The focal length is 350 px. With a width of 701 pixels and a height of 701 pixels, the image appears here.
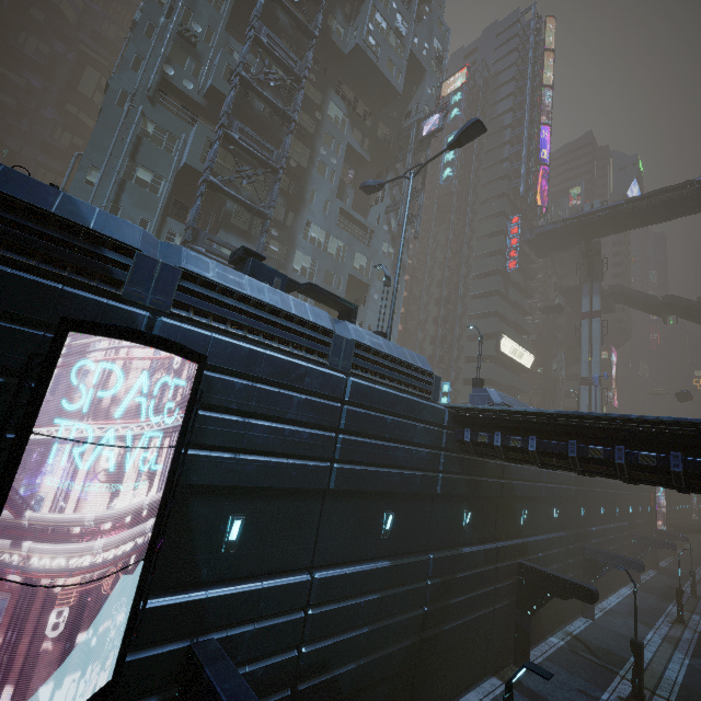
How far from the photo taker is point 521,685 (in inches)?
658

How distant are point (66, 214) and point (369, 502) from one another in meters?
11.6

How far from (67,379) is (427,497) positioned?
12.9m

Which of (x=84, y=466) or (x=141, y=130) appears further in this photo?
(x=141, y=130)

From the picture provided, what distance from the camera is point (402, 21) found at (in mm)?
34344

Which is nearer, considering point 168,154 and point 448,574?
point 448,574

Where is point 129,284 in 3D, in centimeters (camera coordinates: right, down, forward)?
(-494, -148, 785)

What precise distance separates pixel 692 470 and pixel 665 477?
2.40 feet

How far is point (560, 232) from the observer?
4772 cm

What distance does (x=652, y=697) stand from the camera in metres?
17.6

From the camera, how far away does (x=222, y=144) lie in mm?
22656

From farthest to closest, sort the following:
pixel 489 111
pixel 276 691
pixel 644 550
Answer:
pixel 489 111 > pixel 644 550 > pixel 276 691

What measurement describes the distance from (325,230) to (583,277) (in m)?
39.0

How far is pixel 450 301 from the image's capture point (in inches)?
2005

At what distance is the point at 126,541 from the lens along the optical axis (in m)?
7.43

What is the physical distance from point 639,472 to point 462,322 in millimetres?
38705

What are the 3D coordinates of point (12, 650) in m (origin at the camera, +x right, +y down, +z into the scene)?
(-5.83, 5.17, 6.05)

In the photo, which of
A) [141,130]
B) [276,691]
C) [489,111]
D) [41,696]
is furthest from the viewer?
[489,111]

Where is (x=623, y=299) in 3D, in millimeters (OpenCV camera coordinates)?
(43711, -8147, 56062)

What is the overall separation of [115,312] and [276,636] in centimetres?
919

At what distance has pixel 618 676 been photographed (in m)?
18.9

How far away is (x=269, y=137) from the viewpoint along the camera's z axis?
84.7 ft
